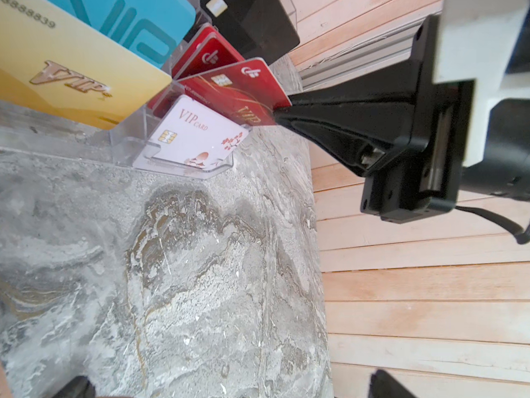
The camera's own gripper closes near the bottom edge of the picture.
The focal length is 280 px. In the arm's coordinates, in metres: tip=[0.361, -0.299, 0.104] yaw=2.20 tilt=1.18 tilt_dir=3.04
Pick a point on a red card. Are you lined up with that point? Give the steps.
Red card: at (238, 89)
Going straight down, the gripper lands at: (69, 368)
Error right in the picture ≈ 0.033 m
Error up in the picture ≈ 0.143 m
Picture right, in the arm's axes = (cos(yaw), sin(yaw)) = (cos(2.20), sin(2.20)) = (-0.589, 0.808)
Picture up, in the arm's axes = (-sin(yaw), cos(yaw)) = (-0.808, -0.589)
Move = error right × picture right + error up × picture up = 0.033 × (-0.589, 0.808) + 0.143 × (-0.808, -0.589) = (-0.135, -0.058) m
Target = tip + move = (0.361, -0.299) + (-0.135, -0.058) = (0.226, -0.357) m
Length of the move = √((-0.135)² + (-0.058)²) = 0.147 m
Lined up (within 0.02 m)? 0.147 ≥ 0.02, so no
